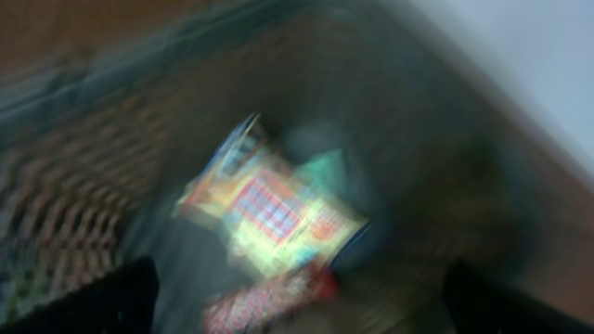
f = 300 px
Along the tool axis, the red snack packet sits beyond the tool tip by 19 cm.
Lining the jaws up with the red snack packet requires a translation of 7 cm left and 26 cm down.
